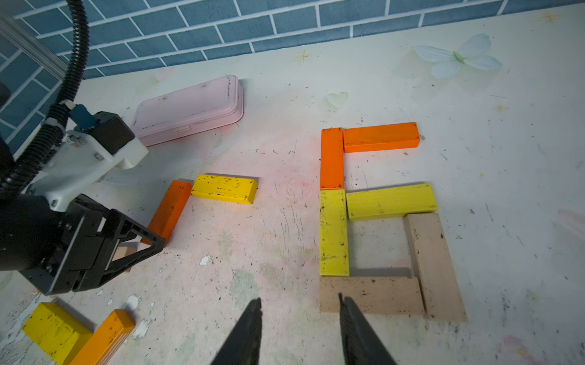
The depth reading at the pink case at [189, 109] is 34.4 centimetres.
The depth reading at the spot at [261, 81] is 39.1 centimetres.
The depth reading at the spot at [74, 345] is 22.7 centimetres.
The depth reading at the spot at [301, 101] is 34.3 centimetres.
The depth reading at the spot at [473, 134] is 25.3 centimetres.
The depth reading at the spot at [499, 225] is 20.4 centimetres.
